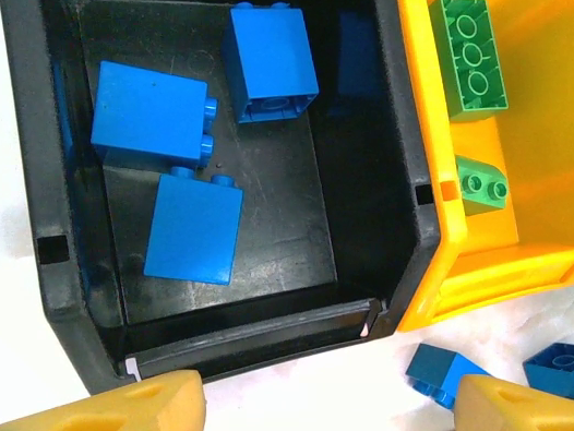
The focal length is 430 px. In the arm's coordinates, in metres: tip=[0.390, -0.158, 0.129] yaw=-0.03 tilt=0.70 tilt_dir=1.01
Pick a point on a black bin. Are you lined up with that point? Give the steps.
Black bin: pixel (337, 244)
Where the gripper would land, going straight down: (250, 351)
Offset right in the picture: about 0.047 m
Offset up in the picture: about 0.045 m
Picture right, in the arm's axes = (cos(yaw), sin(yaw)) = (cos(-0.03), sin(-0.03)) = (1.000, -0.030)
Picture up, in the arm's axes = (-sin(yaw), cos(yaw)) = (0.030, 1.000)
Move = offset right * picture right + offset up * picture up = 0.047 * (1.000, -0.030) + 0.045 * (0.030, 1.000) = (0.048, 0.044) m
Goal = tip + move = (0.390, -0.158) + (0.048, 0.044) = (0.438, -0.114) m
Length of the move = sqrt(0.048^2 + 0.044^2) = 0.065 m
Lined up (within 0.02 m)? 0.065 >= 0.02, so no
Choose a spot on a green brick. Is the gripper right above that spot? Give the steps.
Green brick: pixel (482, 182)
Where the gripper would land, going straight down: (250, 351)
Offset right in the picture: about 0.112 m
Offset up in the picture: about 0.077 m
Picture right, in the arm's axes = (cos(yaw), sin(yaw)) = (cos(-0.03), sin(-0.03)) = (1.000, -0.030)
Picture up, in the arm's axes = (-sin(yaw), cos(yaw)) = (0.030, 1.000)
Move = offset right * picture right + offset up * picture up = 0.112 * (1.000, -0.030) + 0.077 * (0.030, 1.000) = (0.114, 0.074) m
Goal = tip + move = (0.390, -0.158) + (0.114, 0.074) = (0.504, -0.084) m
Length of the move = sqrt(0.114^2 + 0.074^2) = 0.136 m
Lined up (within 0.02 m)? 0.136 >= 0.02, so no
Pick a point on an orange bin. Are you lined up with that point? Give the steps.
Orange bin: pixel (570, 147)
Where the gripper would land, going straight down: (250, 351)
Offset right in the picture: about 0.159 m
Offset up in the picture: about 0.098 m
Picture right, in the arm's axes = (cos(yaw), sin(yaw)) = (cos(-0.03), sin(-0.03)) = (1.000, -0.030)
Picture up, in the arm's axes = (-sin(yaw), cos(yaw)) = (0.030, 1.000)
Move = offset right * picture right + offset up * picture up = 0.159 * (1.000, -0.030) + 0.098 * (0.030, 1.000) = (0.162, 0.093) m
Goal = tip + move = (0.390, -0.158) + (0.162, 0.093) = (0.552, -0.065) m
Length of the move = sqrt(0.162^2 + 0.093^2) = 0.187 m
Lined up (within 0.02 m)? 0.187 >= 0.02, so no
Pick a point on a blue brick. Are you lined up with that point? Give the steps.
Blue brick: pixel (266, 55)
Where the gripper would land, going straight down: (250, 351)
Offset right in the picture: about 0.002 m
Offset up in the picture: about 0.120 m
Picture right, in the arm's axes = (cos(yaw), sin(yaw)) = (cos(-0.03), sin(-0.03)) = (1.000, -0.030)
Picture up, in the arm's axes = (-sin(yaw), cos(yaw)) = (0.030, 1.000)
Move = offset right * picture right + offset up * picture up = 0.002 * (1.000, -0.030) + 0.120 * (0.030, 1.000) = (0.006, 0.120) m
Goal = tip + move = (0.390, -0.158) + (0.006, 0.120) = (0.396, -0.038) m
Length of the move = sqrt(0.006^2 + 0.120^2) = 0.120 m
Lined up (within 0.02 m)? 0.120 >= 0.02, so no
